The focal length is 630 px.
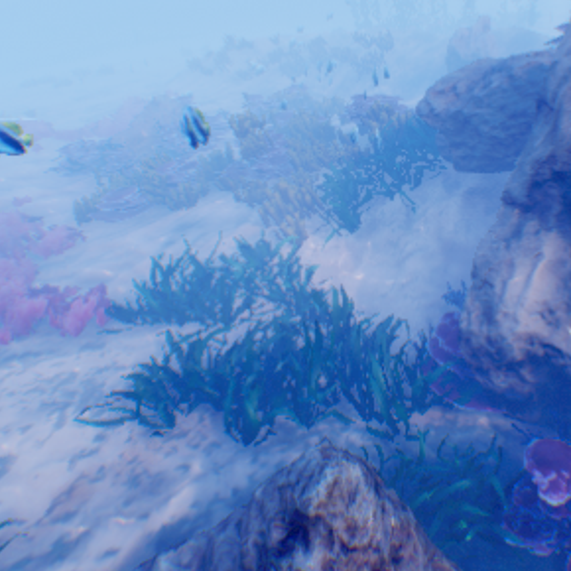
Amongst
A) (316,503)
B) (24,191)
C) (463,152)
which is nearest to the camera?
(316,503)

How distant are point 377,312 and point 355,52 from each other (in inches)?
856

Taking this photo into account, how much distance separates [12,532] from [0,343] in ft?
16.2

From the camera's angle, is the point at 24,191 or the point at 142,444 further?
the point at 24,191

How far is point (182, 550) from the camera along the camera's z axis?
6625 millimetres

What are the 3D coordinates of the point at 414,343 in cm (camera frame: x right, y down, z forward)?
(209, 86, 1009)

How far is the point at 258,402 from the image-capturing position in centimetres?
928

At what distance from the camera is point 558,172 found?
7.26 metres

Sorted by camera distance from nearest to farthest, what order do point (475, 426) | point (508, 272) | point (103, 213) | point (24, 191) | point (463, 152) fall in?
point (508, 272) → point (475, 426) → point (463, 152) → point (103, 213) → point (24, 191)

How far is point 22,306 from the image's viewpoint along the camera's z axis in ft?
41.0

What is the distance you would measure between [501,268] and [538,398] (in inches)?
69.8

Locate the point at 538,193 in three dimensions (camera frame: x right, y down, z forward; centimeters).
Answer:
(330, -119, 773)

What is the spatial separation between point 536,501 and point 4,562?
5.55 m

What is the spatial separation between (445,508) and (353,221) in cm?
748

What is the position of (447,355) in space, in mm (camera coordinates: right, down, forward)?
(2332, 939, 8974)

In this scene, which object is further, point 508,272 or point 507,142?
point 507,142

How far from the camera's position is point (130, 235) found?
16961mm

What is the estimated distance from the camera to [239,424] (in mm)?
8335

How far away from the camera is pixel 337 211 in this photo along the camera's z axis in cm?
1378

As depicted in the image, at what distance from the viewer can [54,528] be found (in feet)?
26.1

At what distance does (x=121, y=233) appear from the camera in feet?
56.4

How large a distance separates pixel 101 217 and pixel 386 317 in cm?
1014

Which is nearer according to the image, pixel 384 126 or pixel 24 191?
pixel 384 126
